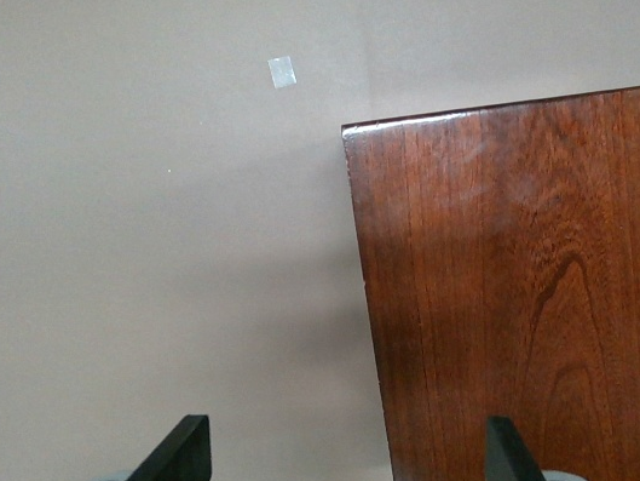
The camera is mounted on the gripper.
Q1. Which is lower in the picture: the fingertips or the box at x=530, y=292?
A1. The fingertips.

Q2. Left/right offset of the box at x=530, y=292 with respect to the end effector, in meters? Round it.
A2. 0.12m right.

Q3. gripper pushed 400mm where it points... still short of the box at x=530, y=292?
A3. No.

